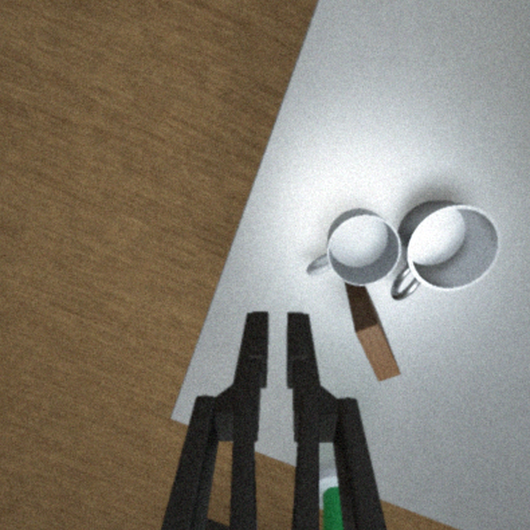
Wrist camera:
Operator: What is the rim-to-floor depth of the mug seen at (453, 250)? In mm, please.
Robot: 74
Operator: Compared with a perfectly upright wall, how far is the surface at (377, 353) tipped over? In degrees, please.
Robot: 90
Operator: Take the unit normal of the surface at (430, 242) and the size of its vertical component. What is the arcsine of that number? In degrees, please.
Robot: 90
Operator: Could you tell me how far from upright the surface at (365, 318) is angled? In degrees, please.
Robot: 0
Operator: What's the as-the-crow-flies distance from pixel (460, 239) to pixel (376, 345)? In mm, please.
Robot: 200
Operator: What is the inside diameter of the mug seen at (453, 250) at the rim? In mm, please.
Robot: 86
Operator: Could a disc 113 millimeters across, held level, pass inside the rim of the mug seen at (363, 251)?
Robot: No
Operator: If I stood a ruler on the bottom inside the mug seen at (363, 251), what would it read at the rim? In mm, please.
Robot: 61
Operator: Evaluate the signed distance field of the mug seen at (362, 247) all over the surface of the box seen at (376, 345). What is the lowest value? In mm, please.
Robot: 8
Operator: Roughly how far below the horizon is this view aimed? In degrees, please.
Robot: 71
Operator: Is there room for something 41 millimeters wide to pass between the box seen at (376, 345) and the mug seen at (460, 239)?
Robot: No
